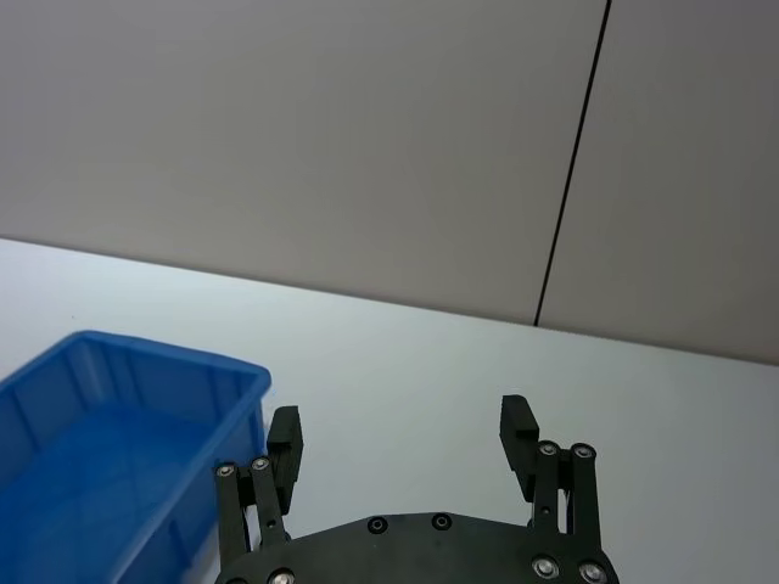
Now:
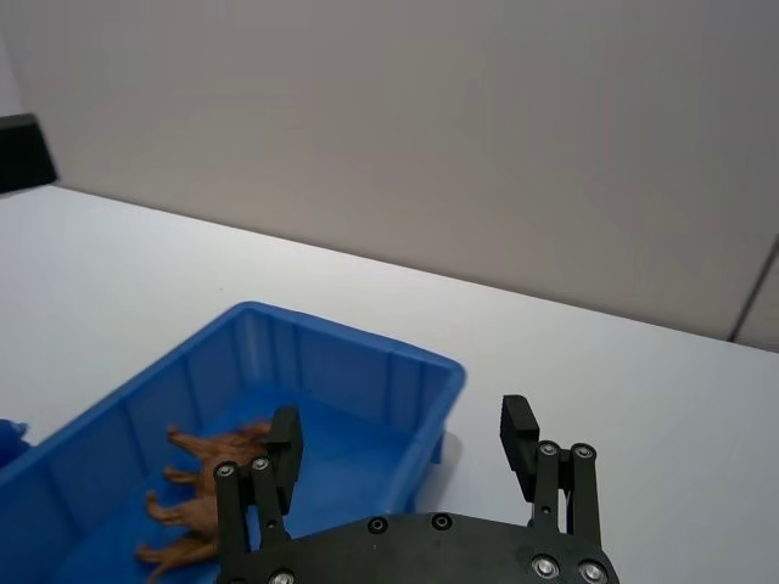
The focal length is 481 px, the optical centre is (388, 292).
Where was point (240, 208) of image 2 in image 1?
[101, 237]
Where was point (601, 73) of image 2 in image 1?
[398, 108]
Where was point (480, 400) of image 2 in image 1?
[310, 398]
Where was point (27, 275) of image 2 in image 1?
out of view
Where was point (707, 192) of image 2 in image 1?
[495, 204]
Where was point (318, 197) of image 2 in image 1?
[175, 223]
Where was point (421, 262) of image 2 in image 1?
[277, 277]
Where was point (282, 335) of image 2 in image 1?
[117, 359]
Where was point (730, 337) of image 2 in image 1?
[535, 322]
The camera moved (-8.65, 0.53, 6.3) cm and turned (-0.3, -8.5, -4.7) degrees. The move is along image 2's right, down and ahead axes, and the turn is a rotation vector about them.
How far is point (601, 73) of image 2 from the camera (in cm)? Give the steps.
Same point in image 1: (398, 108)
Lens distortion: small
Corrected for the turn = (398, 108) rotated by (0.3, 8.5, 4.7) degrees = (486, 106)
Shift in x = 486 − 601 = -115 px
Pixels from centre = 486 − 388 = 98 px
Depth = (focal length × move right − pixels from centre × move ahead) / shift = (481 × (-8.65) − 98 × 6.3) / (-115) = (-4160.65 − 617.4) / (-115) = -4778.05 / (-115) = 41.5 cm
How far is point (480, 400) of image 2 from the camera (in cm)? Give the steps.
Same point in image 1: (310, 398)
Lens distortion: small
Corrected for the turn = (310, 398) rotated by (0.3, 8.5, 4.7) degrees = (374, 390)
Shift in x = 374 − 480 = -106 px
Pixels from centre = 374 − 388 = -14 px
Depth = (focal length × move right − pixels from centre × move ahead) / shift = (481 × (-8.65) − (-14) × 6.3) / (-106) = (-4160.65 − (-88.2)) / (-106) = -4072.45 / (-106) = 38.4 cm
